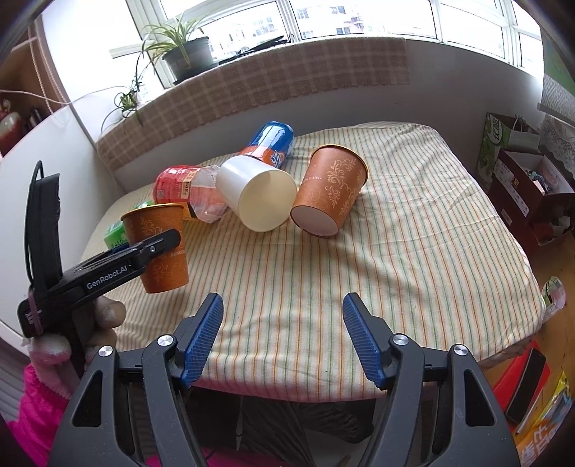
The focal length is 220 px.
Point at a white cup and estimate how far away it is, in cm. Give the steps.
Pixel: (258, 192)
Opposite edges: (241, 221), (267, 164)
Size in the image = √((267 - 241)² + (221 - 164)²) = 63 px
Physical size ≈ 6.5 cm
Distance from the camera = focal length · physical size / size in the image = 220 · 6.5 / 63 = 22.7 cm
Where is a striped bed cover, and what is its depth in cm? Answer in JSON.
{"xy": [424, 248], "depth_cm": 18.6}
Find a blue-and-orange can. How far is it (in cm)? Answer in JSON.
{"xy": [272, 144], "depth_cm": 30.0}
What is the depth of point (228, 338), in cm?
18.6
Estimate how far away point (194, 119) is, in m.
0.467
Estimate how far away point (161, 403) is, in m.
0.041
